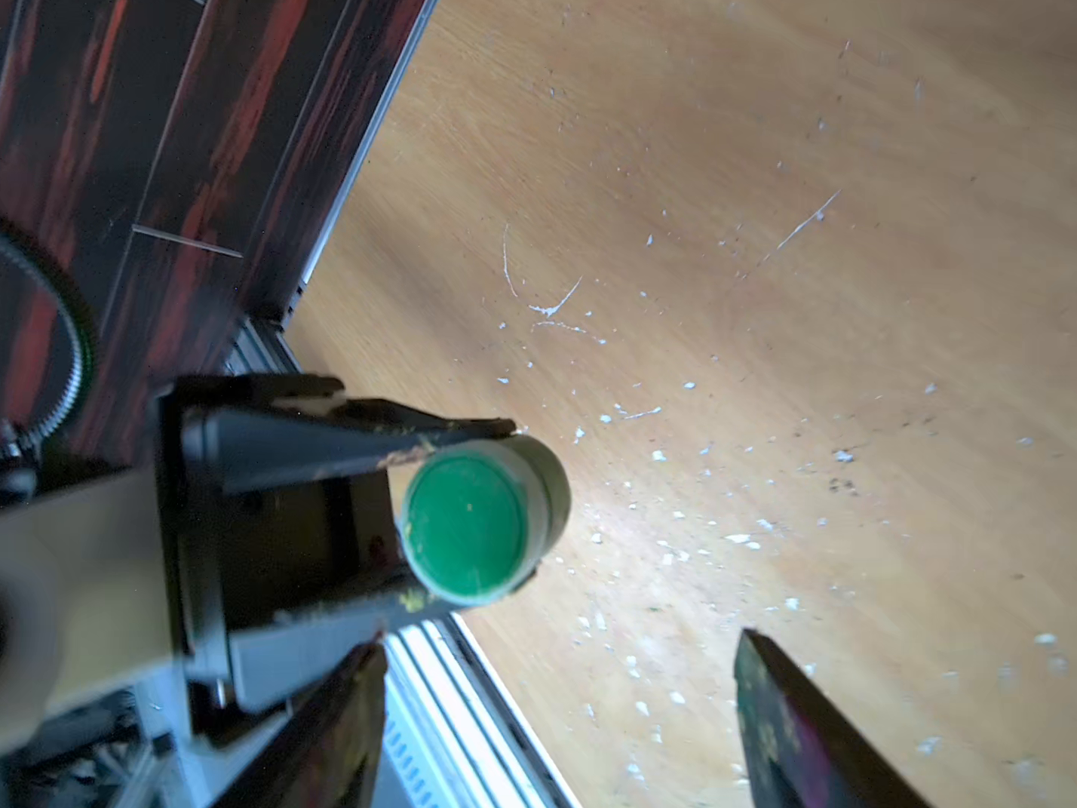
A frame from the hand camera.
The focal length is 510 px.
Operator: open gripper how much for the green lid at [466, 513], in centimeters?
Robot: Best guess: 2.7cm.
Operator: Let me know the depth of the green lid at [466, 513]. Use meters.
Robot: About 0.106m.
